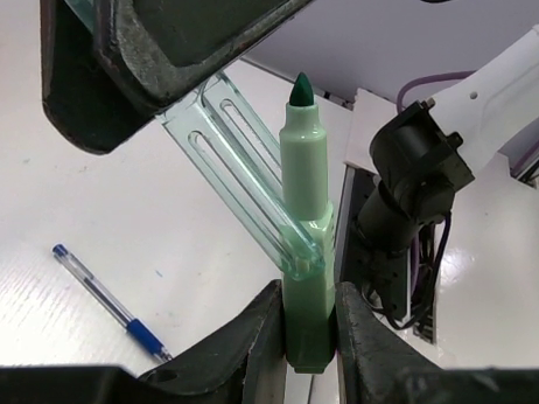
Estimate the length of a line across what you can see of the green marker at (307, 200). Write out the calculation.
Real size: about 7.5 cm
Opposite edges: (305, 75), (310, 372)
Size in the image = sqrt((310 - 305)^2 + (372 - 75)^2) = 297 px
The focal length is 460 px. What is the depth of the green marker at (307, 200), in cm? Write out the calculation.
Distance from the camera = focal length * real size / size in the image = 460 * 7.5 / 297 = 11.6 cm
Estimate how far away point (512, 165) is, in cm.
73.9
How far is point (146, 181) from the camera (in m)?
0.419
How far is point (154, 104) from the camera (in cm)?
7.9
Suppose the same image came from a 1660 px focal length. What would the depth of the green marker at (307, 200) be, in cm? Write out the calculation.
Distance from the camera = focal length * real size / size in the image = 1660 * 7.5 / 297 = 41.9 cm
